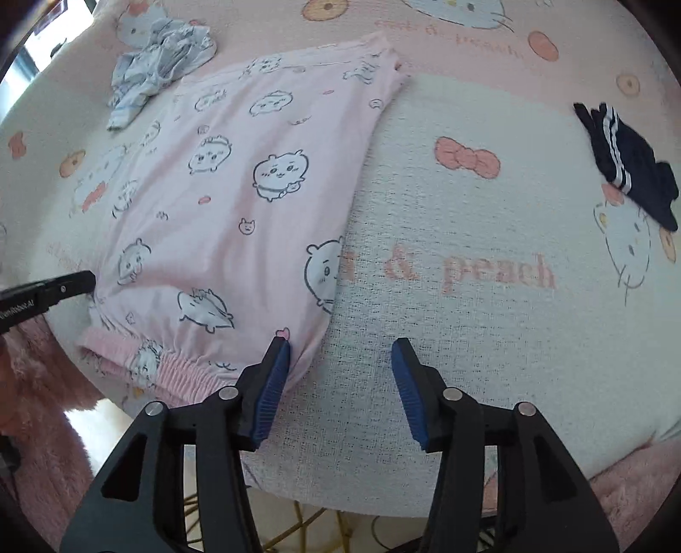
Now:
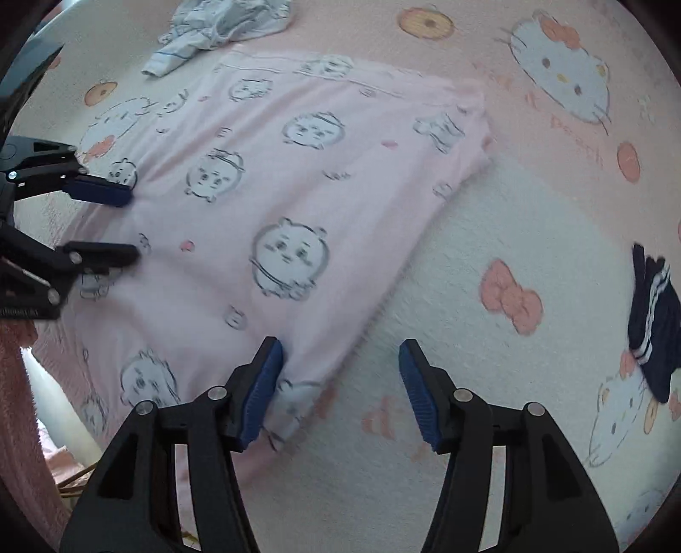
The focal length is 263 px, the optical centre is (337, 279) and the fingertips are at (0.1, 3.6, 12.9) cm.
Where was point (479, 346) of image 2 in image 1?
[455, 193]
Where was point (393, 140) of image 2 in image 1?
[330, 89]
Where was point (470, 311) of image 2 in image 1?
[435, 172]
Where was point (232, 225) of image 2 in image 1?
[235, 175]
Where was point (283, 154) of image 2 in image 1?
[256, 123]
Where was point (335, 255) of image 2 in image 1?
[313, 160]
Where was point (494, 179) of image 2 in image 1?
[418, 89]
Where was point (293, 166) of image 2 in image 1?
[266, 126]
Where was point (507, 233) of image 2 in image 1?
[444, 120]
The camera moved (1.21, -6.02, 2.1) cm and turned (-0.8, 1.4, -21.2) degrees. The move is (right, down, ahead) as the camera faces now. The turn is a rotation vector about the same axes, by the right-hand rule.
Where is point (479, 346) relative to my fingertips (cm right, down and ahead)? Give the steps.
In image 1: (455, 193)
Lens distortion: too large to triangulate
Estimated depth ≈ 13.7 cm
Right of the camera ≈ 8.5 cm
Down from the camera ≈ 4.0 cm
From the fingertips = (right, down, depth) - fingertips = (8.5, 4.0, 13.7) - (0.1, 3.6, 12.9) = (8.4, 0.4, 0.8) cm
Would the fingertips close on that exact spot? no
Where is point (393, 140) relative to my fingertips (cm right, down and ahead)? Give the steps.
In image 1: (330, 89)
Lens distortion: too large to triangulate
Estimated depth ≈ 15.5 cm
Right of the camera ≈ 3.8 cm
Down from the camera ≈ -9.3 cm
From the fingertips = (right, down, depth) - fingertips = (3.8, -9.3, 15.5) - (0.1, 3.6, 12.9) = (3.7, -12.9, 2.6) cm
Would the fingertips close on that exact spot? no
